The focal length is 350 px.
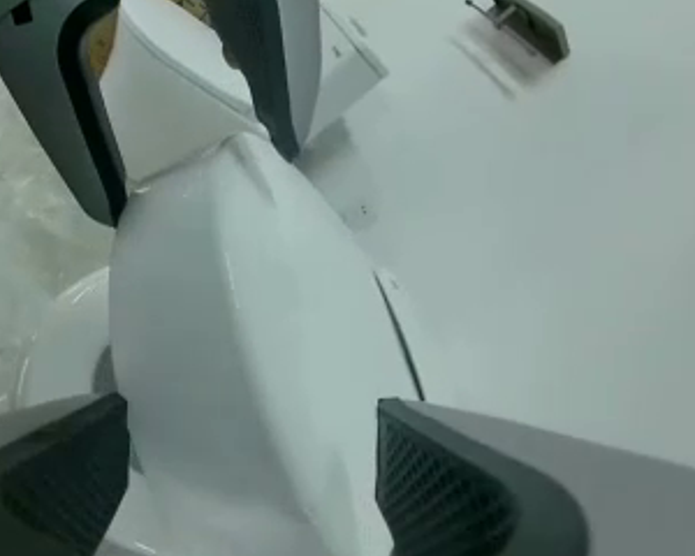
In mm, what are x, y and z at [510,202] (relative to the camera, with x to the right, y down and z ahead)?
(351, -150, 738)

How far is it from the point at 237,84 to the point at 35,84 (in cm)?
85.9

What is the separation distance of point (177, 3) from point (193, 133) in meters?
0.445

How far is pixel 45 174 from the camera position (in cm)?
64.4

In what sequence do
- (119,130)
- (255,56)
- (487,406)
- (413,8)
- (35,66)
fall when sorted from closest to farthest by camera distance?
1. (35,66)
2. (255,56)
3. (487,406)
4. (119,130)
5. (413,8)

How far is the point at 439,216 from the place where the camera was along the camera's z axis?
82.3 centimetres

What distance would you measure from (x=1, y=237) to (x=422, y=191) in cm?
98.2

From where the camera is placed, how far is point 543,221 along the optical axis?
0.692m

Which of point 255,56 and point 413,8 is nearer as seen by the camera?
point 255,56

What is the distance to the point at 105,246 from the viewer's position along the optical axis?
2.423ft

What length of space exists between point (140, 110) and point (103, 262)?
0.405 metres

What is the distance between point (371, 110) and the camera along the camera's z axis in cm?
101.3

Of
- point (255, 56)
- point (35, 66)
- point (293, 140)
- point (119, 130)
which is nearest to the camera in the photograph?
point (35, 66)

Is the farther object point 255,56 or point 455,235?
point 455,235

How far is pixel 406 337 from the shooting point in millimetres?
573

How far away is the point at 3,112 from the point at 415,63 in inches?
47.25

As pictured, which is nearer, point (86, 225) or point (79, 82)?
point (79, 82)

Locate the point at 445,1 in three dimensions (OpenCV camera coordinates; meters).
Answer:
(0.363, -0.855, 0.939)

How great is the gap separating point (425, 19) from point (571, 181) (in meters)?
0.716

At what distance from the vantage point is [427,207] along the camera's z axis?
844 millimetres

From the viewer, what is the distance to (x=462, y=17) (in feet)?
2.936

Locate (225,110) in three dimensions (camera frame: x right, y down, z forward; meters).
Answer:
(-0.288, -0.415, 0.764)

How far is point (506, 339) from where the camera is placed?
0.678 meters
